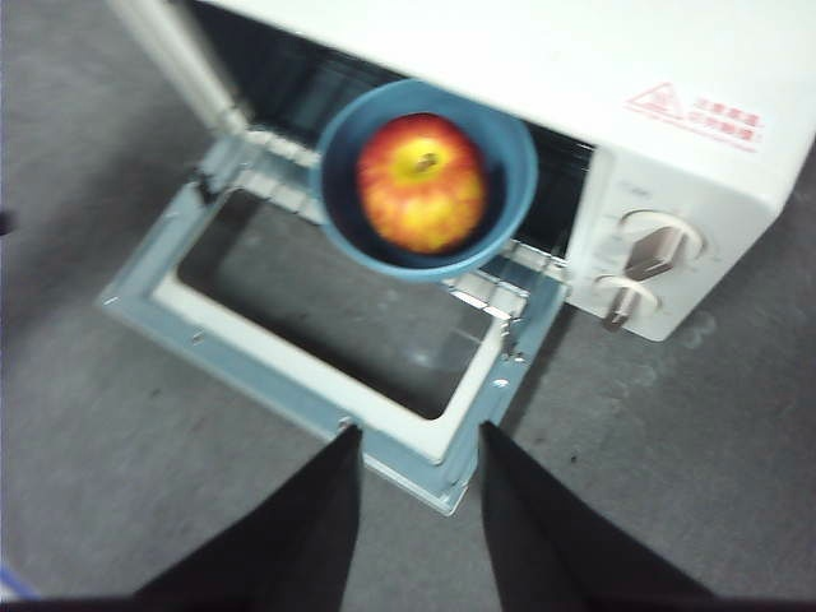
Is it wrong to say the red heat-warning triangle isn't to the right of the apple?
yes
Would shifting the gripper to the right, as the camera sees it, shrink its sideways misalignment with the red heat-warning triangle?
yes
